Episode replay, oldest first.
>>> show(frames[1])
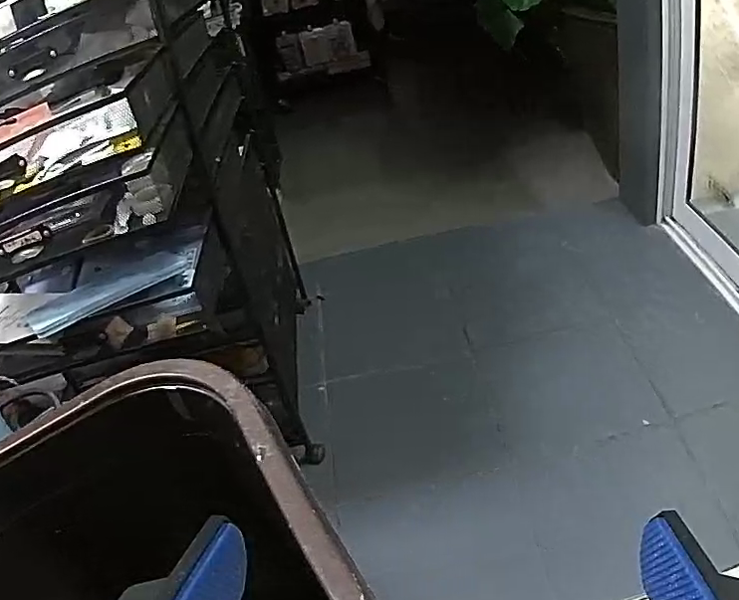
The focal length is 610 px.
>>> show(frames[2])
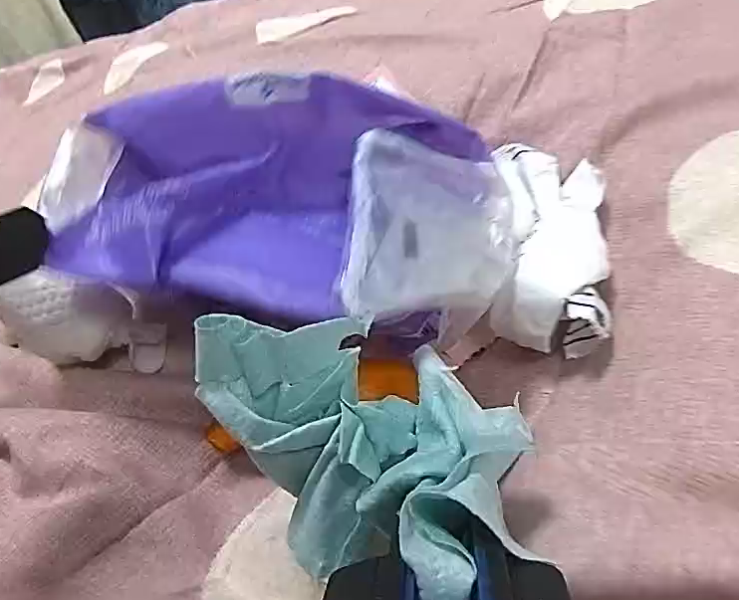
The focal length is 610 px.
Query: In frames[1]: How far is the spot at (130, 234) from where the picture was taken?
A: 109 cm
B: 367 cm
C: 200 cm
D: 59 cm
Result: D: 59 cm
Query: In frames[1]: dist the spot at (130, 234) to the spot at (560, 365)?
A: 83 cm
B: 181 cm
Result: A: 83 cm
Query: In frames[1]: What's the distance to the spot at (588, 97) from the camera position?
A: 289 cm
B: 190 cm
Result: B: 190 cm
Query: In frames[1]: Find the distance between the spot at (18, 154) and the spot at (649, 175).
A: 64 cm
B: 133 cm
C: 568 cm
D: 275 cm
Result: B: 133 cm
